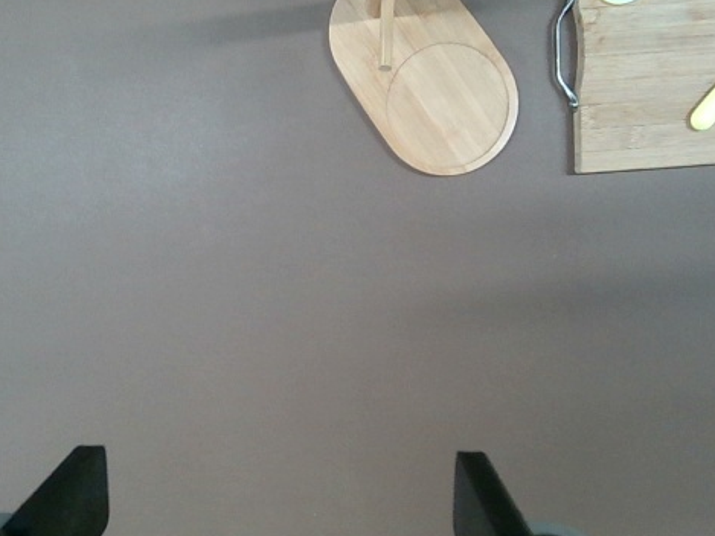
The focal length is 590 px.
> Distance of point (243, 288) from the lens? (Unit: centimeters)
61.0
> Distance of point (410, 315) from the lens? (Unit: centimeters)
62.2
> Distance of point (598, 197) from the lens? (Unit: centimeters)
61.3
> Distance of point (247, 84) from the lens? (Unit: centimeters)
58.2
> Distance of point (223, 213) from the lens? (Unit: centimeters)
59.8
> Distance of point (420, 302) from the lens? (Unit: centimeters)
62.1
